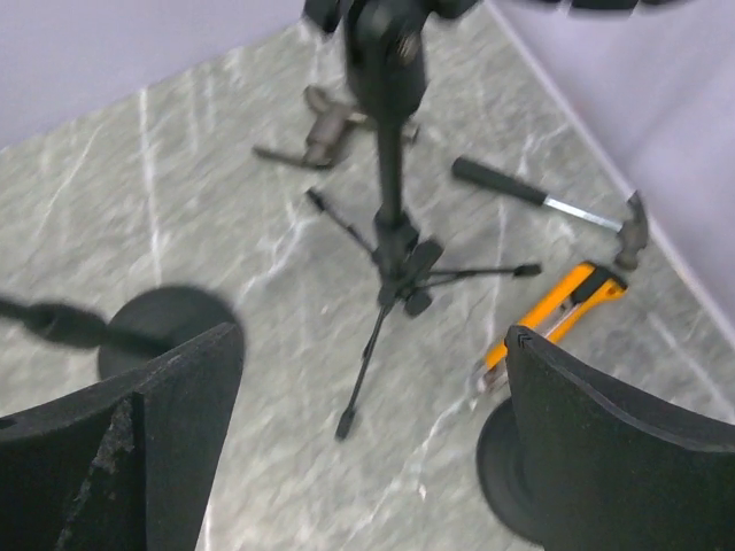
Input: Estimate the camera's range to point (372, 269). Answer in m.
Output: 0.404m
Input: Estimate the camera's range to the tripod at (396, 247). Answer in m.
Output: 0.249m
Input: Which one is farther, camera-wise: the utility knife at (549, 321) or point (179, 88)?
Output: Point (179, 88)
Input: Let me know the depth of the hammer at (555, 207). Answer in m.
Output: 0.401m
